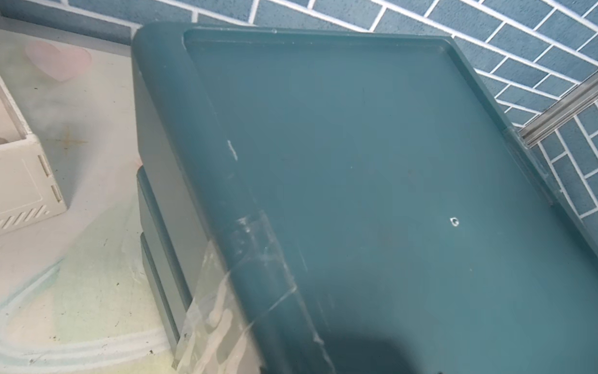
How far from the camera would you say the spot at (345, 329) is? No need to be exact.
Answer: About 9 centimetres.
depth of the spot at (128, 224)
No need to be exact.
Answer: About 31 centimetres.
dist the spot at (128, 224) to the spot at (338, 162)? No need to be exact.
Answer: About 25 centimetres.
Please tell me the depth of the spot at (297, 181) as seen from the camera. No need to be exact.
Answer: About 11 centimetres.
Estimate depth: the spot at (242, 130). No need to be exact.
Answer: About 11 centimetres.
